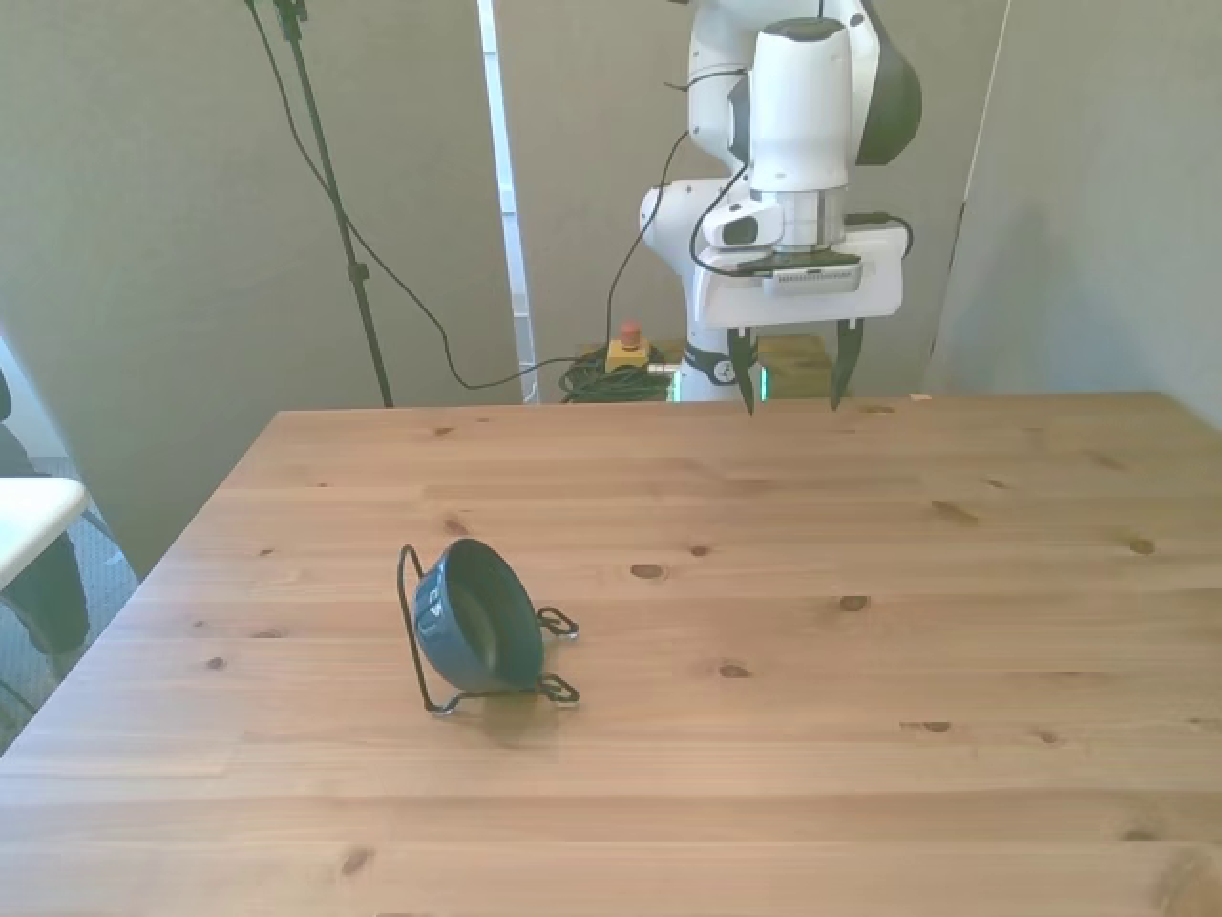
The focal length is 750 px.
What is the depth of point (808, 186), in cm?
64.0
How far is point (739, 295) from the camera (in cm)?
70.8
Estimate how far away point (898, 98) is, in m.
0.682
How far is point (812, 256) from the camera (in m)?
0.679
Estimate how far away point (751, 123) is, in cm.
65.3
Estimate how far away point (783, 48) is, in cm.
60.4
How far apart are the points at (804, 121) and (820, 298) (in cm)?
16.1
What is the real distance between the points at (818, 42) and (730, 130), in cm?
12.1
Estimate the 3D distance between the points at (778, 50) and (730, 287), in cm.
19.6
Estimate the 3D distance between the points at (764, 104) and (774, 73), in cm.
2.4
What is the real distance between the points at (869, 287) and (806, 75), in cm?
19.8
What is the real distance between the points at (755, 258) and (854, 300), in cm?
10.8
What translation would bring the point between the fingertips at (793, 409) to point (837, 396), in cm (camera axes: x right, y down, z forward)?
4.0, -1.2, -1.8
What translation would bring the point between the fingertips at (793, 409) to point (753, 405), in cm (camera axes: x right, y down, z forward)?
-4.4, -0.3, -1.3
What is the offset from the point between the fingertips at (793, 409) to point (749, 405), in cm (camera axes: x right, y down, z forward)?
-4.8, -0.3, -1.4
